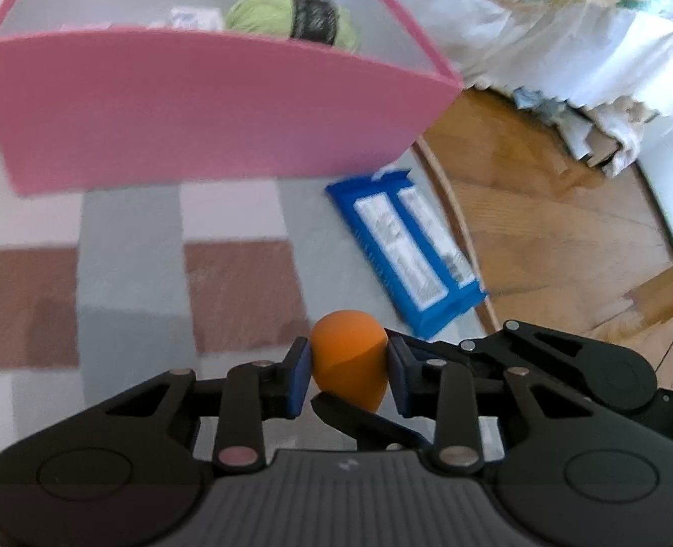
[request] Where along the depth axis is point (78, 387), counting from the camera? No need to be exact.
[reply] About 144 millimeters.
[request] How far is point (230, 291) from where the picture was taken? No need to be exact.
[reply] About 206 millimeters.
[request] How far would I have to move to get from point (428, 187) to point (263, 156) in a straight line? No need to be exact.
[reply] About 173 millimeters.
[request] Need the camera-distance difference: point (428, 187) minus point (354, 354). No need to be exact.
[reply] About 197 millimeters.
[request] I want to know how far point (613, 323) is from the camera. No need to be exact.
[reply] About 450 millimeters.
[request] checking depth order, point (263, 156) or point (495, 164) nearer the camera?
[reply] Point (263, 156).
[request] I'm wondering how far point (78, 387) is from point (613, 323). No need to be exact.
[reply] About 622 millimeters.
